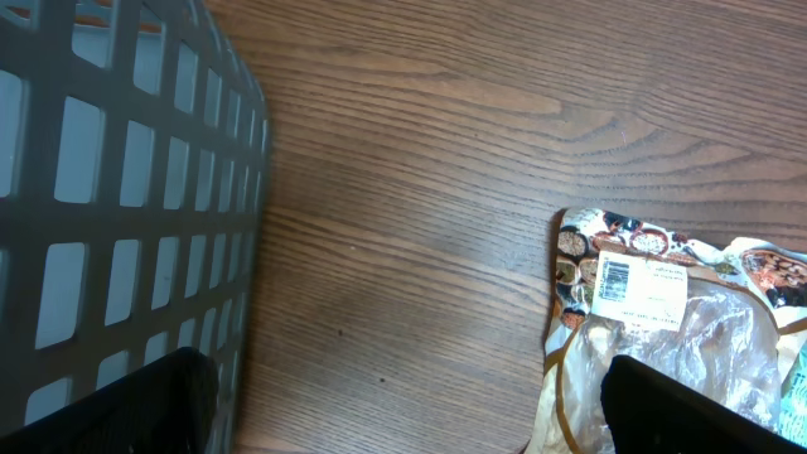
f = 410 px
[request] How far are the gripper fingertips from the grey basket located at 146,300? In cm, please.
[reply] 10.9 centimetres
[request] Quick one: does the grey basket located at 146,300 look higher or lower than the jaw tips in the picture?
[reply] higher
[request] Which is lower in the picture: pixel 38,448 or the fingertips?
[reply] pixel 38,448
